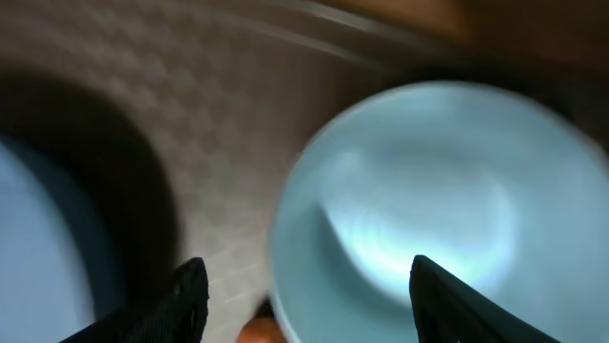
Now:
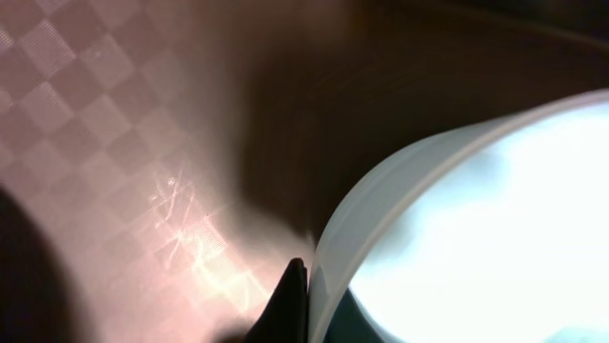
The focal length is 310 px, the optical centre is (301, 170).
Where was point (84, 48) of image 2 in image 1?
[229, 92]
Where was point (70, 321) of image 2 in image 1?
[172, 261]
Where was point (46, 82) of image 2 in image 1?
[204, 108]
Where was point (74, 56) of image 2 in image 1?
[223, 96]
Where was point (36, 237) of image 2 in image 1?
[170, 199]
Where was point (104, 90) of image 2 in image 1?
[234, 116]
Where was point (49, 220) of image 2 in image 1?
[180, 189]
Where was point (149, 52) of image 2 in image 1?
[264, 98]
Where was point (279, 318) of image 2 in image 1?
on the gripper
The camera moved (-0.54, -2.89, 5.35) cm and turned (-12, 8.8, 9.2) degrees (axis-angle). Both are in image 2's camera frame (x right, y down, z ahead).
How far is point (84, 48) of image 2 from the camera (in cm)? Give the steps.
In image 1: (229, 92)
Lens distortion: small
Corrected for the turn = (229, 92) rotated by (12, -8.8, -9.2) degrees = (149, 30)
Parallax in x = 149 - 84 = 65 px
Pixels from centre = 149 - 301 = -152 px
Depth = (focal length * move right - pixels from centre * move ahead) / parallax = (310 * (-0.54) - (-152) * 5.35) / 65 = (-167.4 - (-813.2)) / 65 = 645.8 / 65 = 9.9 cm
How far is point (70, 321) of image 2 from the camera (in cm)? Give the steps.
In image 1: (172, 261)
Lens distortion: small
Corrected for the turn = (172, 261) rotated by (12, -8.8, -9.2) degrees = (132, 221)
Parallax in y = 221 - 321 = -100 px
Pixels from centre = 221 - 170 = 51 px
Depth = (focal length * move down - pixels from centre * move ahead) / parallax = (310 * (-2.89) - 51 * 5.35) / (-100) = (-895.9 - 272.85) / (-100) = -1168.75 / (-100) = 11.7 cm
